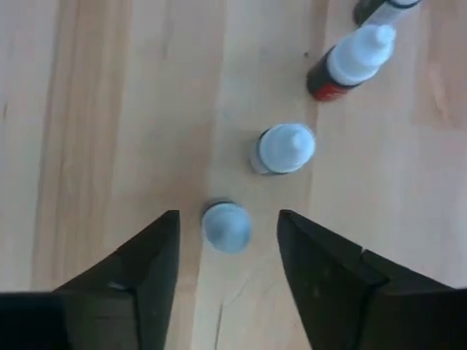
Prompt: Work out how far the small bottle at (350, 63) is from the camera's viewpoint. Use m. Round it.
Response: ~0.11 m

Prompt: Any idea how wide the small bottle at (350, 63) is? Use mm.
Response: ~16 mm

